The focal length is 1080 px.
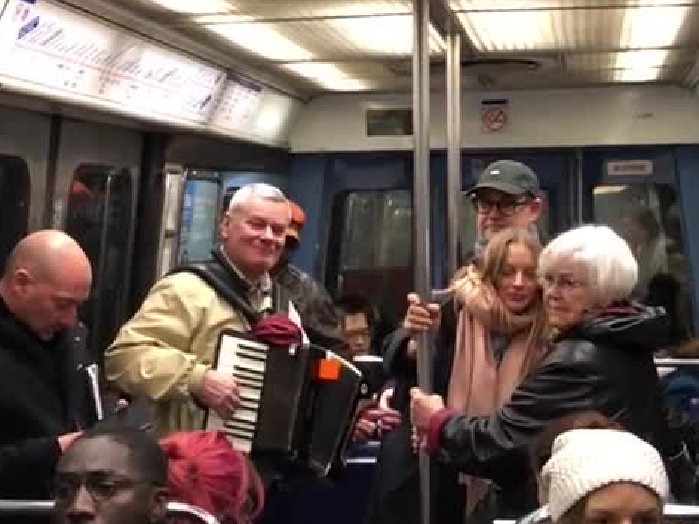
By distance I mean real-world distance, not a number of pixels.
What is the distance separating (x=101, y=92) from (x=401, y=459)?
1847mm

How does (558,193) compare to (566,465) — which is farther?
(558,193)

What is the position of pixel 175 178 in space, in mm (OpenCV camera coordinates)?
(-855, -409, 5277)

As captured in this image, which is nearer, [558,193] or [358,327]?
[358,327]

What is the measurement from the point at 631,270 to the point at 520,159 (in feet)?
13.8

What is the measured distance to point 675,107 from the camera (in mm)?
6371

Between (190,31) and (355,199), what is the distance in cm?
260

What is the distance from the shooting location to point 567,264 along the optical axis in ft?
8.39

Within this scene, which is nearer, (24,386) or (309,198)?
(24,386)

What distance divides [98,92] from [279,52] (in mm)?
1242

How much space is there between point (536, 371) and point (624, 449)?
2.03ft

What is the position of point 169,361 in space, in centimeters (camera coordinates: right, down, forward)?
(-52, 29, 313)

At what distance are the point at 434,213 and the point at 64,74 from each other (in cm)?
326

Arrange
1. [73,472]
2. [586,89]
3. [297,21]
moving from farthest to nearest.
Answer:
[586,89] → [297,21] → [73,472]

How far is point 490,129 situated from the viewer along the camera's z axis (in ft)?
21.6

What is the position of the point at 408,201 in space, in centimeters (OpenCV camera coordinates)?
(37, -38, 681)

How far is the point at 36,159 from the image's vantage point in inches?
166

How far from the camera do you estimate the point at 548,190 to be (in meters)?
6.73

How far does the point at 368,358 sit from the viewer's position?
4.51 m

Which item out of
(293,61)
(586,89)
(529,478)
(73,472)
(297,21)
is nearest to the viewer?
(73,472)

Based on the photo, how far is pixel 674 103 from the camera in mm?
6370

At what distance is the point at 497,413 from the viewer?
258 centimetres

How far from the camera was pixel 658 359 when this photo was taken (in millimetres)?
4868
